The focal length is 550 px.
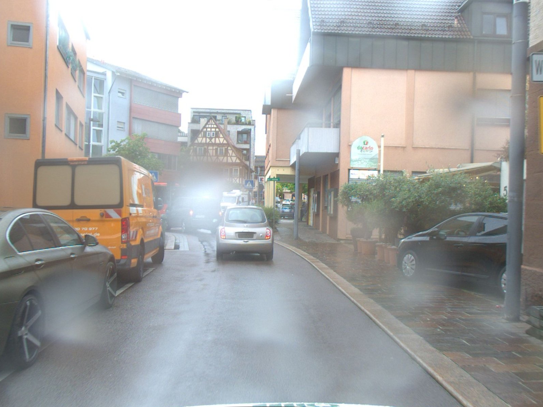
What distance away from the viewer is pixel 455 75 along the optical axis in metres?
23.8

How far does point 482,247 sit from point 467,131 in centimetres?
1854

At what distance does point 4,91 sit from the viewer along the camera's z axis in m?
17.4

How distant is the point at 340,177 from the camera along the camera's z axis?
77.7 feet

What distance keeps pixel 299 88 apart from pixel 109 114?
28.1 metres

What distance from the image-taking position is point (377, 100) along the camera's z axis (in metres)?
23.7

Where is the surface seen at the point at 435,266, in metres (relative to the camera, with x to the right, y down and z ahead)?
(3.23, 1.17, 10.79)

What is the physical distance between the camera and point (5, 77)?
17407mm

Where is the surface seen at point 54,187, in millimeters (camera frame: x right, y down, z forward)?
(-3827, -272, 9638)

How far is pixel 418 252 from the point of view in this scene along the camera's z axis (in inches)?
443

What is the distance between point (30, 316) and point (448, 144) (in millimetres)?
21407

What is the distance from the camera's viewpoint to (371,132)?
23.7 m

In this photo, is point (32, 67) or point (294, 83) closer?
point (32, 67)

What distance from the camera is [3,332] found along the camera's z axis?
15.1 ft

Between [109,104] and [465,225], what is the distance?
161ft

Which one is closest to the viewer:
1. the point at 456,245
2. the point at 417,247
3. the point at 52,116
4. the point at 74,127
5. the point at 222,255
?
the point at 456,245

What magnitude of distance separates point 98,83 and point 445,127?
38.8 metres

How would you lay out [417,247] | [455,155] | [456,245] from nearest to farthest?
[456,245] → [417,247] → [455,155]

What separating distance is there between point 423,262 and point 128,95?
153ft

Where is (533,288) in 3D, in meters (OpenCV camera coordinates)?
(3.57, 1.10, 7.49)

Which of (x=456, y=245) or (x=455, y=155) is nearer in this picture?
(x=456, y=245)

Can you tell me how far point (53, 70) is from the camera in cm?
1952

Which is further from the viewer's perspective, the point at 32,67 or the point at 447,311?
the point at 32,67
